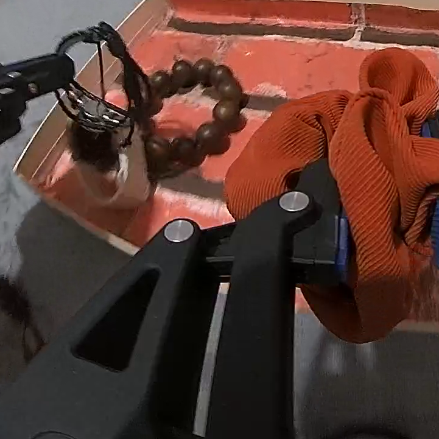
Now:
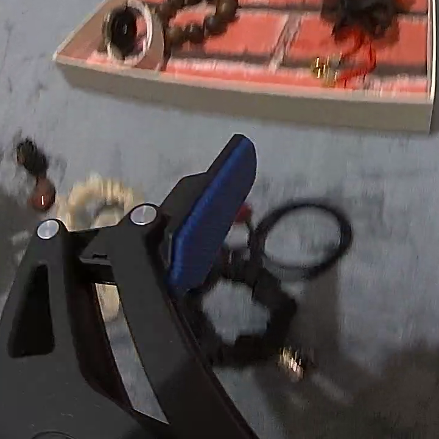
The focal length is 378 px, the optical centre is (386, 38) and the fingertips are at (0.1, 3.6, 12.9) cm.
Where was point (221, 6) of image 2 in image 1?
[220, 108]
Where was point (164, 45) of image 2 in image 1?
[148, 167]
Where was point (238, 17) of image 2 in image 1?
[244, 122]
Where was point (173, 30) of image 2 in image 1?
[157, 144]
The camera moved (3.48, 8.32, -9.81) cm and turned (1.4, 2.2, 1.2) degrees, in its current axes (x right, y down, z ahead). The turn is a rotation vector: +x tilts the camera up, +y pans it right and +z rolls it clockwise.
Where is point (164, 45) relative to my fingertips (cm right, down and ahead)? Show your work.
Match in image 1: (148, 167)
Lens distortion: too large to triangulate
Depth ≈ 29.2 cm
Right of the camera ≈ -19.6 cm
Down from the camera ≈ 0.6 cm
Offset = (right, down, depth) - fingertips = (-19.6, 0.6, 29.2) - (0.1, 3.6, 12.9) = (-19.7, -3.0, 16.3) cm
Would closing now pinch that exact spot? no
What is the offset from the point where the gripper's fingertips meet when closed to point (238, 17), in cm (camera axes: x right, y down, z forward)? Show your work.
Match in image 1: (244, 122)
Lens distortion: large, but it mostly cancels out here
With the camera's turn undone = (244, 122) rotated by (-1.4, -2.2, -1.2) degrees = (228, 136)
Shift in y = 136 - 17 = 119 px
Pixels from centre = 136 - 38 = 98 px
Depth = (focal length × move down - pixels from centre × move ahead) / shift = (378 × 8.32 - 98 × (-9.81)) / 119 = (3144.96 - (-961.38)) / 119 = 4106.34 / 119 = 34.5 cm
Right of the camera ≈ -14.3 cm
Down from the camera ≈ -2.1 cm
Offset = (right, down, depth) - fingertips = (-14.3, -2.1, 34.5) - (0.1, 3.6, 12.9) = (-14.4, -5.7, 21.6) cm
Would closing now pinch that exact spot? no
